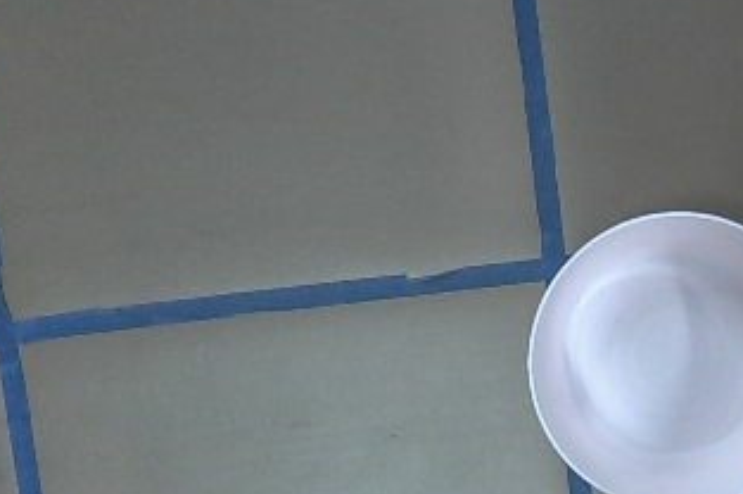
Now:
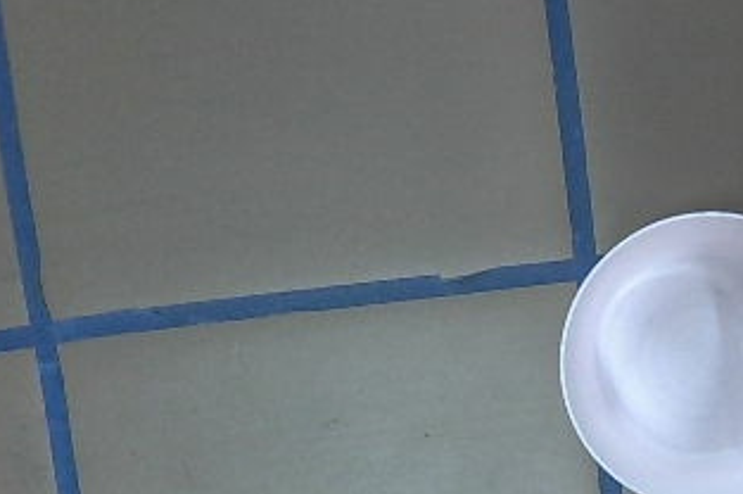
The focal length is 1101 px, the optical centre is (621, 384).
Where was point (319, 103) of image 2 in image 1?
[284, 101]
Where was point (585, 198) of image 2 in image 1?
[553, 197]
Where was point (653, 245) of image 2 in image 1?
[621, 246]
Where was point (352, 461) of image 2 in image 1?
[319, 463]
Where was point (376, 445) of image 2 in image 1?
[343, 446]
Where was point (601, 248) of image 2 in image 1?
[570, 248]
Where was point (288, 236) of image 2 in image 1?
[253, 235]
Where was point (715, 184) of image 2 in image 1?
[684, 183]
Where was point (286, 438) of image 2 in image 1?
[251, 439]
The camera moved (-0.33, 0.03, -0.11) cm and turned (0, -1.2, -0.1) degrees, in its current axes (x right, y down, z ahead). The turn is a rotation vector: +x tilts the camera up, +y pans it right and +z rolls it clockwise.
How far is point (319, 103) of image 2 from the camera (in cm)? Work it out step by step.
Same point in image 1: (284, 101)
Lens distortion: small
Corrected for the turn = (284, 101) rotated by (0, 1.2, 0.1) degrees = (310, 102)
Disparity in x = 310 - 319 = -9 px, too small to triangulate
Depth ≈ 47.2 cm
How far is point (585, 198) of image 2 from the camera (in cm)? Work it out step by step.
Same point in image 1: (553, 197)
Lens distortion: small
Corrected for the turn = (553, 197) rotated by (0, 1.2, 0.1) degrees = (576, 197)
Disparity in x = 576 - 585 = -9 px, too small to triangulate
Depth ≈ 47.5 cm
